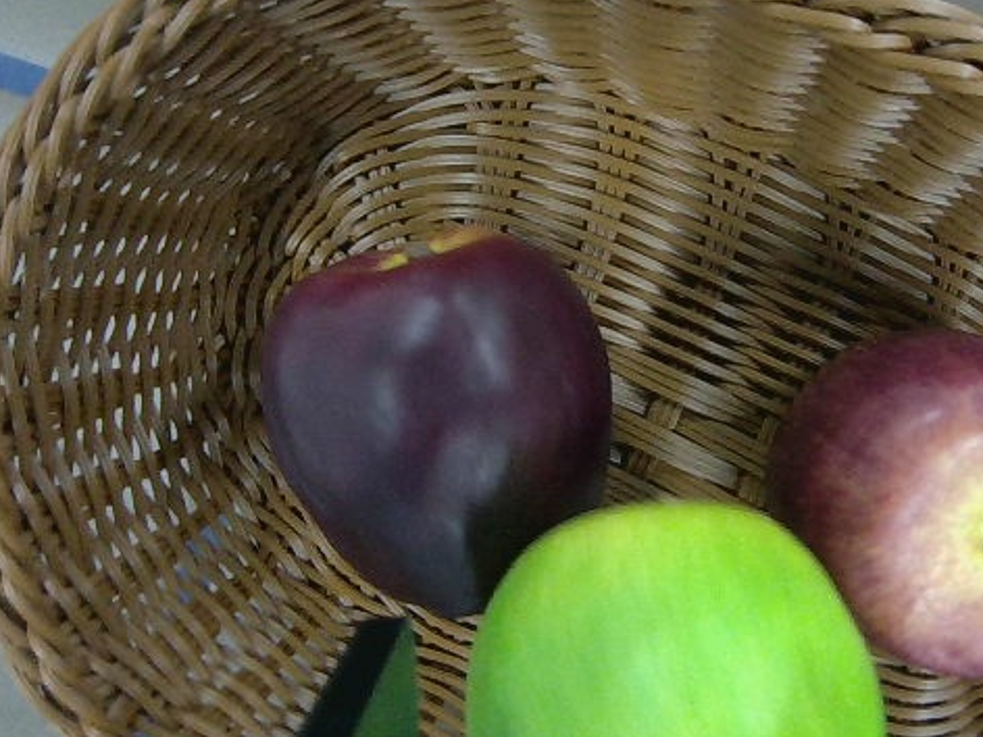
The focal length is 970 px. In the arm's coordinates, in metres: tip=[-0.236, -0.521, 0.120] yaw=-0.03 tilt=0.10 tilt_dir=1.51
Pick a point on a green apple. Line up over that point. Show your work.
Green apple: at (665, 644)
Spot straight below the gripper: (703, 636)
Error right in the picture ≈ -0.006 m
Error up in the picture ≈ 0.003 m
Picture right, in the arm's axes = (cos(yaw), sin(yaw)) = (cos(-0.03), sin(-0.03)) = (1.000, -0.030)
Picture up, in the arm's axes = (-sin(yaw), cos(yaw)) = (0.030, 1.000)
Move = error right × picture right + error up × picture up = -0.006 × (1.000, -0.030) + 0.003 × (0.030, 1.000) = (-0.006, 0.003) m
Goal = tip + move = (-0.236, -0.521) + (-0.006, 0.003) = (-0.242, -0.518) m
Distance to move = √((-0.006)² + 0.003²) = 0.007 m
Lined up to begin with (within 0.02 m)? 0.007 < 0.02, so yes
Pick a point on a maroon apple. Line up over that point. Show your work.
Maroon apple: at (440, 394)
Spot straight below the gripper: (703, 636)
Error right in the picture ≈ -0.048 m
Error up in the picture ≈ 0.039 m
Picture right, in the arm's axes = (cos(yaw), sin(yaw)) = (cos(-0.03), sin(-0.03)) = (1.000, -0.030)
Picture up, in the arm's axes = (-sin(yaw), cos(yaw)) = (0.030, 1.000)
Move = error right × picture right + error up × picture up = -0.048 × (1.000, -0.030) + 0.039 × (0.030, 1.000) = (-0.047, 0.040) m
Goal = tip + move = (-0.236, -0.521) + (-0.047, 0.040) = (-0.283, -0.481) m
Distance to move = √((-0.047)² + 0.040²) = 0.062 m
Lined up to begin with (within 0.02 m)? 0.062 ≥ 0.02, so no
